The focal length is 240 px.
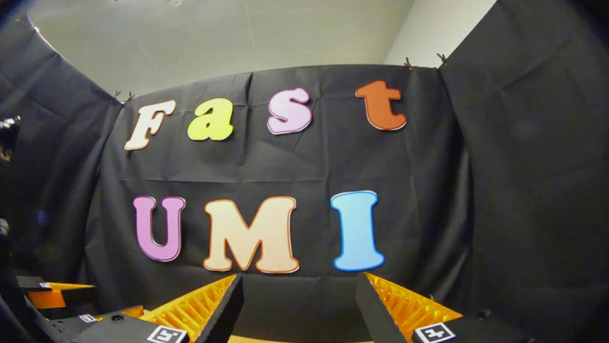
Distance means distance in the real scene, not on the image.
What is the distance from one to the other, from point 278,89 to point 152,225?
2.998 feet

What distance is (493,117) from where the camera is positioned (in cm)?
62.0

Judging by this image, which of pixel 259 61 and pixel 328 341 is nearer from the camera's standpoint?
pixel 328 341

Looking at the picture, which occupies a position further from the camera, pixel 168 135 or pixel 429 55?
pixel 429 55

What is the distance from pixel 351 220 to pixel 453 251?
16.63 inches

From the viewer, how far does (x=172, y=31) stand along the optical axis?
1.874m

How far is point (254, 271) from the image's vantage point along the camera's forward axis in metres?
0.733

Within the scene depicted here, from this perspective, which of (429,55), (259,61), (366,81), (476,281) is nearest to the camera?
(476,281)

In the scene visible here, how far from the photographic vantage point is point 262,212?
822 millimetres

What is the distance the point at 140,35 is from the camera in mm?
1784

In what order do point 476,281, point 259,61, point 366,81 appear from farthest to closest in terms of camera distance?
point 259,61, point 366,81, point 476,281

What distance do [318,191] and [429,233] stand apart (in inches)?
17.46

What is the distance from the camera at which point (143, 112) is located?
112.5cm

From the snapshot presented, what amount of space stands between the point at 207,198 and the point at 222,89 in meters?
0.666

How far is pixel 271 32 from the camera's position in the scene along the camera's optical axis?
2128mm

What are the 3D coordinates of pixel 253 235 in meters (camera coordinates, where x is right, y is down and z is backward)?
(-0.184, 0.260, -0.791)

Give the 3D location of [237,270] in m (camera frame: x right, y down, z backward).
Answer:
(-0.240, 0.403, -0.738)

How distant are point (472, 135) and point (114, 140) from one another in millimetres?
1883

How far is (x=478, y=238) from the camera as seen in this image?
64.6 cm

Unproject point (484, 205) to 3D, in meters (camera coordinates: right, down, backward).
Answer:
(0.660, 0.131, -0.650)

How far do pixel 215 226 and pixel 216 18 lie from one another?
7.923 ft

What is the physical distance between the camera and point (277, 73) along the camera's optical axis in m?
1.101

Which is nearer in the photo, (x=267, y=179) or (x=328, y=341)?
(x=328, y=341)
